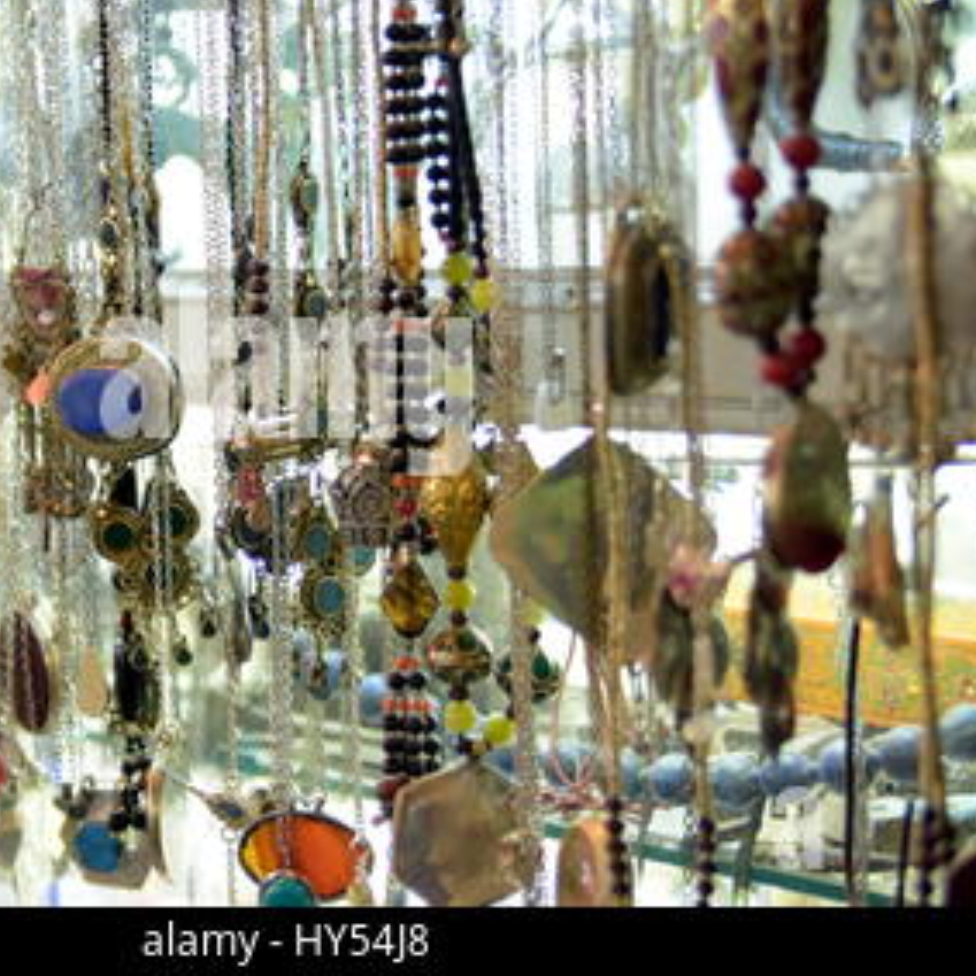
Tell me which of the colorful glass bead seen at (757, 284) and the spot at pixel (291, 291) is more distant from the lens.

spot at pixel (291, 291)

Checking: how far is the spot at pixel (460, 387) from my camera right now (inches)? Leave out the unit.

21

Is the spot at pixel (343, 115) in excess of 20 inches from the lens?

Yep

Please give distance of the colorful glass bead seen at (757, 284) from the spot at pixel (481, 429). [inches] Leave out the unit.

5

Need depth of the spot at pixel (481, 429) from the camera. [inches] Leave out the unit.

21

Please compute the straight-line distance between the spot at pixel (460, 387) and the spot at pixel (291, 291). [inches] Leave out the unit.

3

